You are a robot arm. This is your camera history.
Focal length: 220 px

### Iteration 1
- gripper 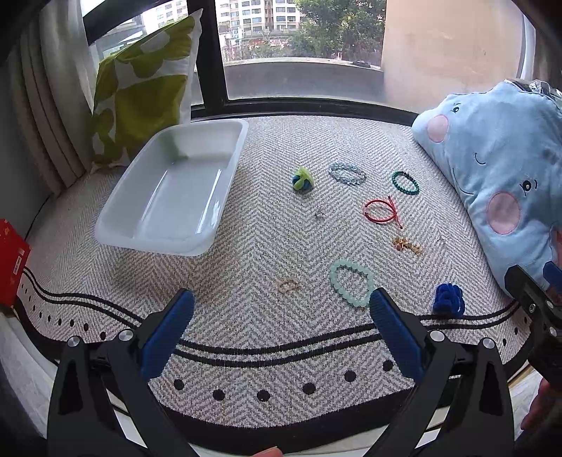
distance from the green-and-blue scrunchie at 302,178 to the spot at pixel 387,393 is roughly 0.326m
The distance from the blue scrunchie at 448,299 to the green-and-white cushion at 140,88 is 0.681m.
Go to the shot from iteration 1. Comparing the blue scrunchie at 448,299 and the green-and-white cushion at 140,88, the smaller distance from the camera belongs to the blue scrunchie.

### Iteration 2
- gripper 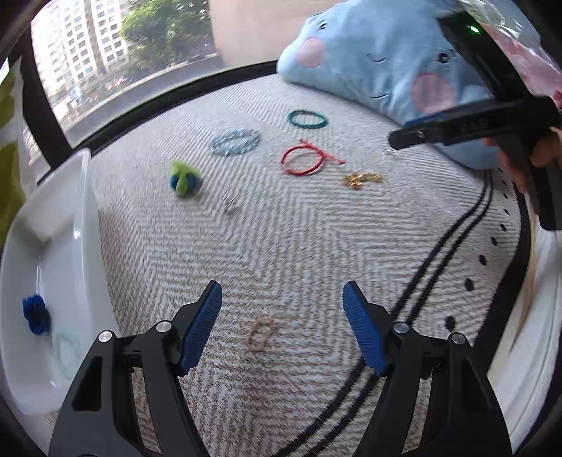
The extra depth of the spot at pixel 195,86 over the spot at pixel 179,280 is 0.243m.
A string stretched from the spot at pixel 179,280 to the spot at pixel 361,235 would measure 0.162m.
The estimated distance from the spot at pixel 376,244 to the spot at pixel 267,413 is 0.159m.
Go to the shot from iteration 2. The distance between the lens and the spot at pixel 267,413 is 0.104m.

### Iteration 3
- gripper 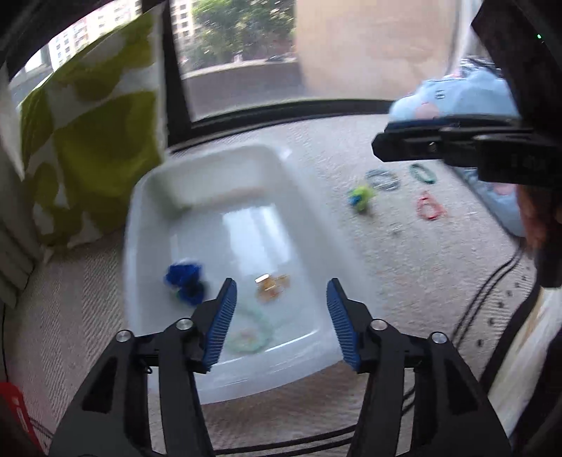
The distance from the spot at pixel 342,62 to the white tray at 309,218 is 0.542m.
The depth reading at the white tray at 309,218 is 0.228m.
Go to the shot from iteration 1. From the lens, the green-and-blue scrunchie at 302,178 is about 0.337m away.
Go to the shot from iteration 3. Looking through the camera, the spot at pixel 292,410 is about 0.156m away.
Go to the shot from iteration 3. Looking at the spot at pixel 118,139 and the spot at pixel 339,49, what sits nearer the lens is the spot at pixel 118,139.
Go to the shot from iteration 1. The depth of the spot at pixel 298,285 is 0.255m.
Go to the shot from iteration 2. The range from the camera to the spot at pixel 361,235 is 0.182m.
